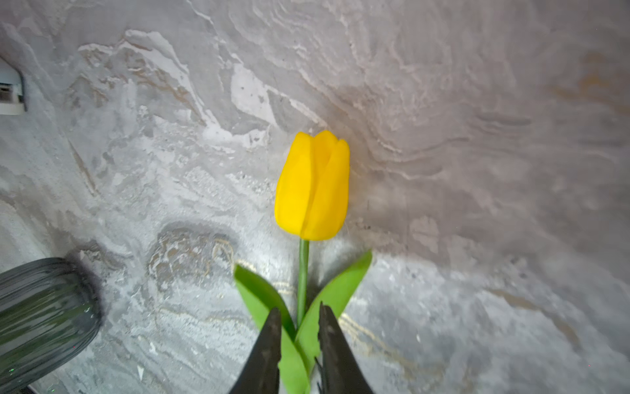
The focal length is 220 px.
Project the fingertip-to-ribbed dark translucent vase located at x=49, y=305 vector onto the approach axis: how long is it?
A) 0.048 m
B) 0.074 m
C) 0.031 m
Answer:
B) 0.074 m
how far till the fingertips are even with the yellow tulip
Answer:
0.014 m.
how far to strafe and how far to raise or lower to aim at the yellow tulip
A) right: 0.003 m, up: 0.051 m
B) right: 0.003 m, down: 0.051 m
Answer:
A) right: 0.003 m, up: 0.051 m
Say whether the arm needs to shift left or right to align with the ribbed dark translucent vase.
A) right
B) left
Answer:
B) left
